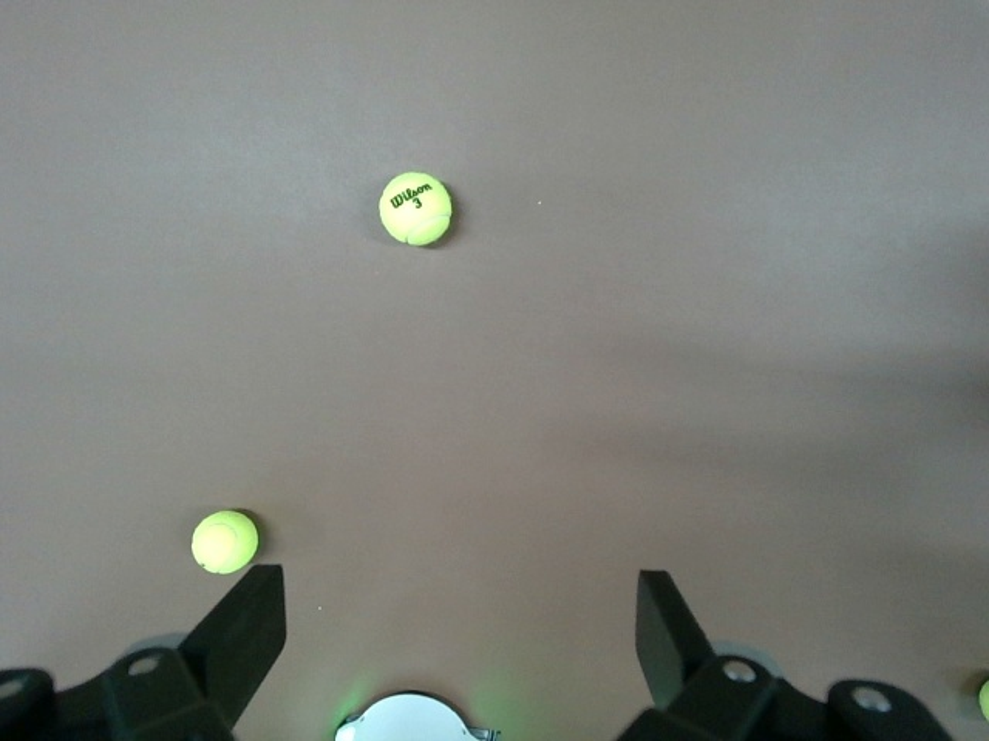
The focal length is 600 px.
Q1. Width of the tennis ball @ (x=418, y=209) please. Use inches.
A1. 2.7 inches

